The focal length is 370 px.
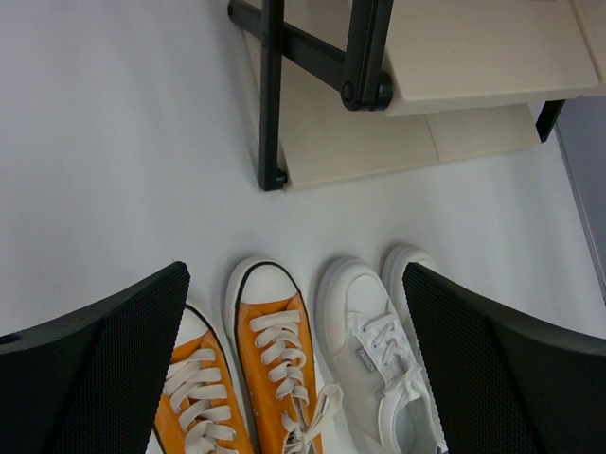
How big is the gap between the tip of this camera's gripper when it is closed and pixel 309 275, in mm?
296

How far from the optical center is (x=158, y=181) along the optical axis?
397mm

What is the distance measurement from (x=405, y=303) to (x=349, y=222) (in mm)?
120

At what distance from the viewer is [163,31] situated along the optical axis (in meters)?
0.43

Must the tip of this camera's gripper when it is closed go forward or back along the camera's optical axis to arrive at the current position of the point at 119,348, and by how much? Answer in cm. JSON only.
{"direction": "back", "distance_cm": 5.2}

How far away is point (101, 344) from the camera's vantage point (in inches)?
3.48

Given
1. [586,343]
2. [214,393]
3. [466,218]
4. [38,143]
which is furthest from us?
[466,218]

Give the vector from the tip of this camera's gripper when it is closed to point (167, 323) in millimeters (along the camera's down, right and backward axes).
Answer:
(15, -45, 20)

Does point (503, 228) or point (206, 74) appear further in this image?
point (503, 228)

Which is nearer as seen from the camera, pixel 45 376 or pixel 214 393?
pixel 45 376

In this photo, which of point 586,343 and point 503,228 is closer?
point 586,343

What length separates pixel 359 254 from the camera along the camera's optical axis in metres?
0.47

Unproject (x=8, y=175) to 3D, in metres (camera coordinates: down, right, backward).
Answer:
(-0.050, -0.278, -0.346)

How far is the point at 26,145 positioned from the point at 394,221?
1.392ft

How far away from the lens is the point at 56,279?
1.135 ft

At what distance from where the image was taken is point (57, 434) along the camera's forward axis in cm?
7.4

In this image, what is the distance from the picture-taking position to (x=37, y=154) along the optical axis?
35.8cm

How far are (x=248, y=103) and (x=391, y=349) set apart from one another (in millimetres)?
328

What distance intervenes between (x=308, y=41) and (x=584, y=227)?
0.64 meters

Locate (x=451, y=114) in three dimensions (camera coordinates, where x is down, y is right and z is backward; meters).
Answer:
(-0.168, 0.216, -0.544)

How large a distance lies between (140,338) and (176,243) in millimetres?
296

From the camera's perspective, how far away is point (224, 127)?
1.427 feet

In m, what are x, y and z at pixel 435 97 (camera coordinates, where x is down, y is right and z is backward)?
(-0.089, 0.089, -0.252)

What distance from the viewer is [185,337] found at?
339 millimetres

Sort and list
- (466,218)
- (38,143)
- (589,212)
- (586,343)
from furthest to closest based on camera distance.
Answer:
(589,212) → (466,218) → (38,143) → (586,343)

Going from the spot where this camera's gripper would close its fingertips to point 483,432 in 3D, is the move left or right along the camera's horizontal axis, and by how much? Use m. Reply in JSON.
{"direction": "right", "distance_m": 0.047}

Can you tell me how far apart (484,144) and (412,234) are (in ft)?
0.62
